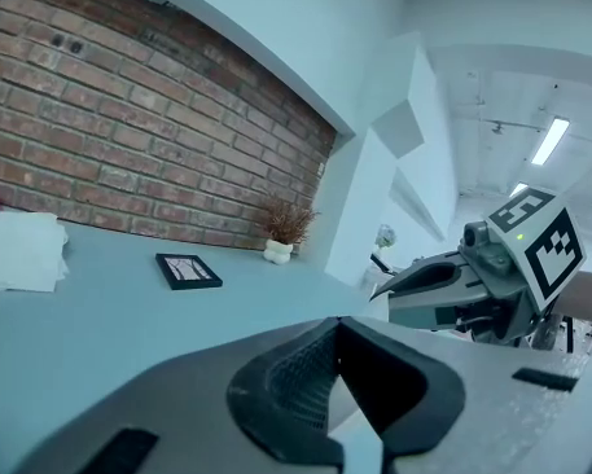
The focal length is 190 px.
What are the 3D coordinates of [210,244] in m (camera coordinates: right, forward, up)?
(-0.314, 0.716, -0.028)

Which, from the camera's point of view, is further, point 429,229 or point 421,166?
point 429,229

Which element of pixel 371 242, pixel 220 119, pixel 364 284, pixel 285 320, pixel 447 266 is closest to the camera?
pixel 447 266

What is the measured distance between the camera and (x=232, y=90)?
0.58m

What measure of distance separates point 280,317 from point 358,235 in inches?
28.60

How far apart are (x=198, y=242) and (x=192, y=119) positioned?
0.41 metres

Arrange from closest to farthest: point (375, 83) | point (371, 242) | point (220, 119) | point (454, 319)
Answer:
1. point (454, 319)
2. point (220, 119)
3. point (375, 83)
4. point (371, 242)

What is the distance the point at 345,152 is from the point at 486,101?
98.51 inches

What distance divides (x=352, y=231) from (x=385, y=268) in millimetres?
444

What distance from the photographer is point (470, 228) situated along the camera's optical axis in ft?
0.46

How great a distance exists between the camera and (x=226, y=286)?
1.501ft

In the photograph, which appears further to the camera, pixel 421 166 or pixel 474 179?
pixel 474 179

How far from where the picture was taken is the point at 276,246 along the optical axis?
736mm

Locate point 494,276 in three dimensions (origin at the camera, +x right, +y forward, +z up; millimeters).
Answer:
(154, 107, -35)

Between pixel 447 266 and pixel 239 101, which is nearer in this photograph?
pixel 447 266

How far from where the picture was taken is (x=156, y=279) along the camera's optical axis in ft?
1.23

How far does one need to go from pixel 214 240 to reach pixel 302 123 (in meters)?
0.62

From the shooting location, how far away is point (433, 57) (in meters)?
0.72

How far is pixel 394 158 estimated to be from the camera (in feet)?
3.43

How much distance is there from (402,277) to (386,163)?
1026 mm

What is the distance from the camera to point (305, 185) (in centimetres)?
93.1

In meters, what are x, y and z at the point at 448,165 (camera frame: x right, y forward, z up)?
(2.340, 2.339, 1.115)

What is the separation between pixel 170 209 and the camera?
59.4 cm
